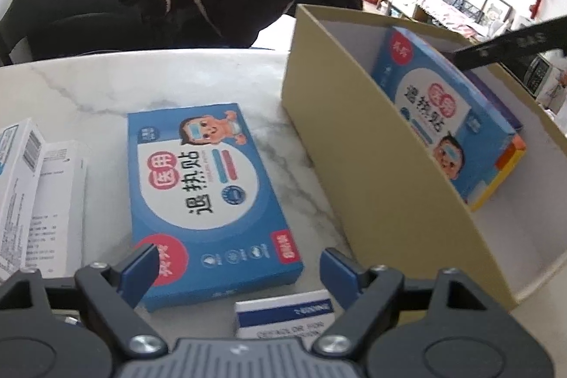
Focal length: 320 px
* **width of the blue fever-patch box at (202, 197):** 4.1 in
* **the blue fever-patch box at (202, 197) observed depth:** 9.0 in
